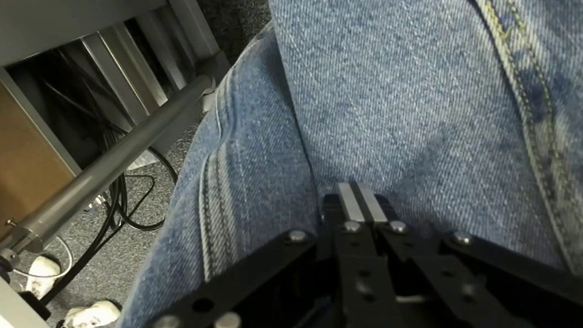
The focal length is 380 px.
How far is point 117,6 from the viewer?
690 millimetres

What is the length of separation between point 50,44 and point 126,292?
1364 millimetres

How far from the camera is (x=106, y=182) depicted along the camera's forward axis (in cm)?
51.1

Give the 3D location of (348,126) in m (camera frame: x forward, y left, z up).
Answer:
(0.171, -0.025, 0.016)

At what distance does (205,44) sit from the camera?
89.6 centimetres

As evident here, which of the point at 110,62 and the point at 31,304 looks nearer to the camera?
the point at 31,304

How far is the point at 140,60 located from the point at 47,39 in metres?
0.362

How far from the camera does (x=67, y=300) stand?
1.739m

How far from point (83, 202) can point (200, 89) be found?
15.50 inches

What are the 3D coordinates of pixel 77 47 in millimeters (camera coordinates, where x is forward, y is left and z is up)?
(673, 386, 210)

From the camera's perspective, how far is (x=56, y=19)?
0.557 meters

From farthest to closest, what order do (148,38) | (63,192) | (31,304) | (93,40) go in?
(148,38), (93,40), (63,192), (31,304)

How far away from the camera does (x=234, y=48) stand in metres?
0.954

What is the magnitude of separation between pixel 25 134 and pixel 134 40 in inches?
14.98

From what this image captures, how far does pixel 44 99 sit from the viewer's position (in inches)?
25.85

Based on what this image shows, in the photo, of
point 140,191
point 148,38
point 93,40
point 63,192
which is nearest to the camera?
point 63,192

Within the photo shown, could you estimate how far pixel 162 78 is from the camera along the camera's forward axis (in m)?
0.934

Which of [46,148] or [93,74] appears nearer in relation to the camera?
[46,148]

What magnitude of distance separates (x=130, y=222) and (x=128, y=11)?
1.318 feet

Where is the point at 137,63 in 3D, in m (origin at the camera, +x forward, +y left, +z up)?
(0.890, 0.365, 0.237)

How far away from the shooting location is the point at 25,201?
1.909 feet

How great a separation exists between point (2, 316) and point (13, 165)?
307 millimetres

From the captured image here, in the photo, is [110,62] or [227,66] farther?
[227,66]
